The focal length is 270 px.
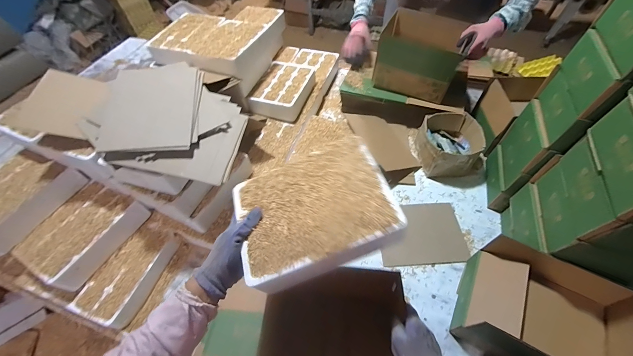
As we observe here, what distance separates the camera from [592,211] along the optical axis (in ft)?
1.519

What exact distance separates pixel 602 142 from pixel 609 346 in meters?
0.392

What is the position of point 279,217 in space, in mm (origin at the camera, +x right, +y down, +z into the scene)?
(-58, 62, 418)

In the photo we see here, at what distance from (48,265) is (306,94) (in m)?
0.883

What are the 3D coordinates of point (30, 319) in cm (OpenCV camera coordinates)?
(-133.8, 66.1, 125.4)

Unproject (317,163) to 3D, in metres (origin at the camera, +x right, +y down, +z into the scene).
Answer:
(0.002, -0.025, 0.452)

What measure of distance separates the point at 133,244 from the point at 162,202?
0.196 metres

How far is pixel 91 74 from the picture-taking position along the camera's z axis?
1.368 m

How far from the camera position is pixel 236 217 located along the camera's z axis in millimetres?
442

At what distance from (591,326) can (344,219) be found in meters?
0.577

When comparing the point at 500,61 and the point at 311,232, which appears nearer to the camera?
the point at 311,232

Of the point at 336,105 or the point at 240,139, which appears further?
the point at 336,105

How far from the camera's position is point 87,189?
0.742 meters

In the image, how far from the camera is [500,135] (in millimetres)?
846

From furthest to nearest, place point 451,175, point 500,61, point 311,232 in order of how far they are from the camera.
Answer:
point 500,61
point 451,175
point 311,232

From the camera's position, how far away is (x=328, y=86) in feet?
3.913

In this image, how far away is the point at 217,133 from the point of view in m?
0.606

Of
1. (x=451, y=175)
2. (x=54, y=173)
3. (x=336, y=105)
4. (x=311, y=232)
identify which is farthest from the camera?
(x=336, y=105)

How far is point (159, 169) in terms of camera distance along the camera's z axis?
571 mm

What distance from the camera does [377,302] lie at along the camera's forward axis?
2.007ft

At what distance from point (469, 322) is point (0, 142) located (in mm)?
1710

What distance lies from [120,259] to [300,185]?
0.573 meters

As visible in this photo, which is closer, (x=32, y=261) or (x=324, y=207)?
(x=324, y=207)
